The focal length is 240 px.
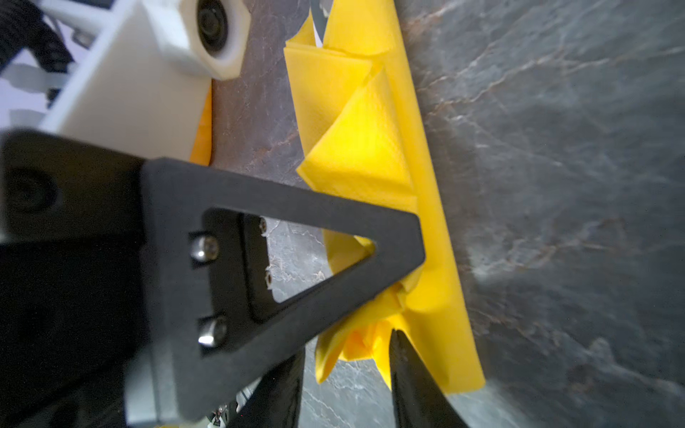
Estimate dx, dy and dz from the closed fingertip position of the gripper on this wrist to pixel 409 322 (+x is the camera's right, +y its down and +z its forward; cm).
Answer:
(2.7, -0.6, 0.3)

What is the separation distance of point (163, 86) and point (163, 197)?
1.90 inches

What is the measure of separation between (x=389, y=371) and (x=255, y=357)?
0.125 ft

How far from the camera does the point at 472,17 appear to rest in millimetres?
84

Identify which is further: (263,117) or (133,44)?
(263,117)

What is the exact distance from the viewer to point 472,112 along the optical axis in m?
0.09

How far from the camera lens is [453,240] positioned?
0.10 m

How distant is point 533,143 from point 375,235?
2.23 inches

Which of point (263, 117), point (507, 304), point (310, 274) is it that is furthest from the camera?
point (263, 117)

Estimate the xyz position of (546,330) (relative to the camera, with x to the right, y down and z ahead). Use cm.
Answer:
(6.5, 3.8, 7.8)

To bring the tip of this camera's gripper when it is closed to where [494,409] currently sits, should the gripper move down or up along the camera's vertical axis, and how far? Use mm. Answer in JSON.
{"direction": "down", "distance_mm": 22}

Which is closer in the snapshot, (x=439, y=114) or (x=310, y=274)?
(x=439, y=114)

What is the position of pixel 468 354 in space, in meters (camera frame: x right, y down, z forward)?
(0.046, 0.052, 0.090)

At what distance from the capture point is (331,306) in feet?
0.23

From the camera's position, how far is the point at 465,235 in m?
0.09

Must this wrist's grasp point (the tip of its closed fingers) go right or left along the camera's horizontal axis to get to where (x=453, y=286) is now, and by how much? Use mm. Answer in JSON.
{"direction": "right", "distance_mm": 41}

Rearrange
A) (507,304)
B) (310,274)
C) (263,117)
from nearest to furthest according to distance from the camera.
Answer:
(507,304) < (310,274) < (263,117)

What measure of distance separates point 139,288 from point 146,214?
0.060ft

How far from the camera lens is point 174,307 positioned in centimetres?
6.2

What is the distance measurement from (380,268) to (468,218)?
0.138ft

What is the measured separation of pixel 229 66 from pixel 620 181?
138 mm

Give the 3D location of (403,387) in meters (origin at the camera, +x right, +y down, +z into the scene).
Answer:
(0.015, 0.046, 0.065)

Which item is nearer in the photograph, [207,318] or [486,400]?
[207,318]

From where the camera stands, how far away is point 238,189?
67 millimetres

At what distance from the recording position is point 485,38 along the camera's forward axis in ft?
0.27

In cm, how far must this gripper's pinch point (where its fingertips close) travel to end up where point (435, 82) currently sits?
10.2

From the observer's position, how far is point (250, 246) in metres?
0.09
